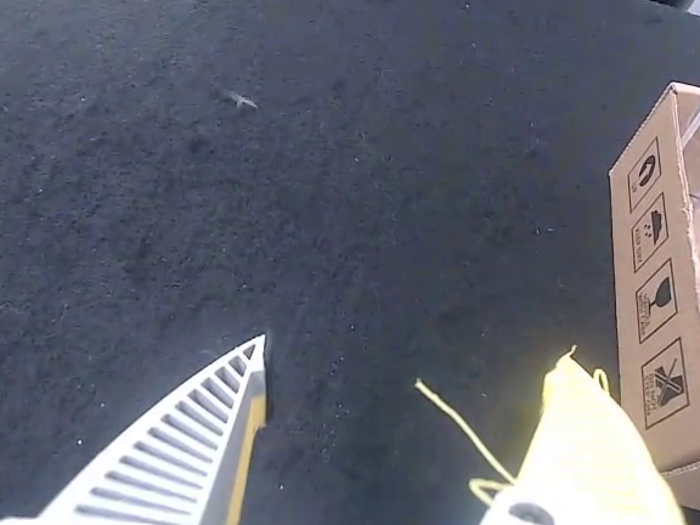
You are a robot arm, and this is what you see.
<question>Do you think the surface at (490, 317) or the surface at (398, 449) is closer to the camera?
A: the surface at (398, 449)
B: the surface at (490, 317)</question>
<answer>A</answer>
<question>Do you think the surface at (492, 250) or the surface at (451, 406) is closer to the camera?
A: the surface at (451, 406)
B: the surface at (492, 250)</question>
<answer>A</answer>
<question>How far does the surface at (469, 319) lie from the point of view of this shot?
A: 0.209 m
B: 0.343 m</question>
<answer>A</answer>
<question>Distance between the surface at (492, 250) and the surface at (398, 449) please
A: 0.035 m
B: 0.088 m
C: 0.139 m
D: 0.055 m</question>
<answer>B</answer>
